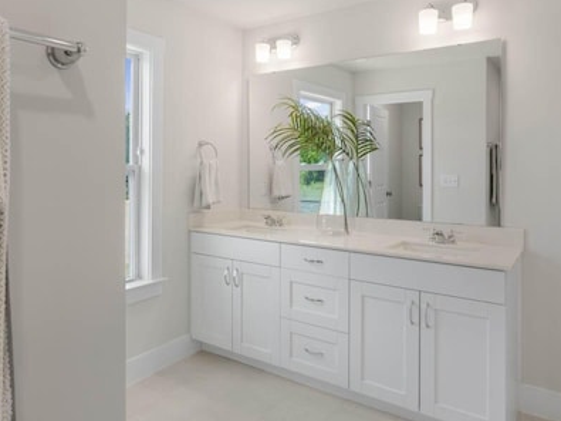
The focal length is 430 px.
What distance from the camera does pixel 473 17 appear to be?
2.47 m

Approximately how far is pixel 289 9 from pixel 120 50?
89.8 inches

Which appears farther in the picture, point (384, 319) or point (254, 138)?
point (254, 138)

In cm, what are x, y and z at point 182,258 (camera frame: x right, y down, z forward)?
(-69, 33, 312)

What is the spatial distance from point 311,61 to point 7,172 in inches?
107

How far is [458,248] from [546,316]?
0.57 m

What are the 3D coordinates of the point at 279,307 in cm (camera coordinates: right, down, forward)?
(-1, 59, 273)

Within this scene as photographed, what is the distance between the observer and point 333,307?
8.23 feet

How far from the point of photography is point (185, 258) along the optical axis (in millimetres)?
3144

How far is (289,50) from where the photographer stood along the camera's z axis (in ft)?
10.4

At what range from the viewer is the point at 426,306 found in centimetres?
217

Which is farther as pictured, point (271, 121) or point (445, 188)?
point (271, 121)

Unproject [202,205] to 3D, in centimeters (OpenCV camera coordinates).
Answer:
(-55, -4, 310)

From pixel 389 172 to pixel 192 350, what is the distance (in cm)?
186

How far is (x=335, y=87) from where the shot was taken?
297cm

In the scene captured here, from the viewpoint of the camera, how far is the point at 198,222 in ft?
10.5

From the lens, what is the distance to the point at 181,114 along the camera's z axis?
2.99 meters

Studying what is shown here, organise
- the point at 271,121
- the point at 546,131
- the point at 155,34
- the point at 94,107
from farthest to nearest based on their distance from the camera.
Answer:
the point at 271,121, the point at 155,34, the point at 546,131, the point at 94,107

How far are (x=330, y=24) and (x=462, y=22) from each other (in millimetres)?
948

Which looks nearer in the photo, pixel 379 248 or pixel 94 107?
pixel 94 107

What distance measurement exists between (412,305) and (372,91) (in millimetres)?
1403

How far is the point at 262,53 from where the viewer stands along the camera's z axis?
329cm

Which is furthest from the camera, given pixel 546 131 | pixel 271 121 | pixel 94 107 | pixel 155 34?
pixel 271 121
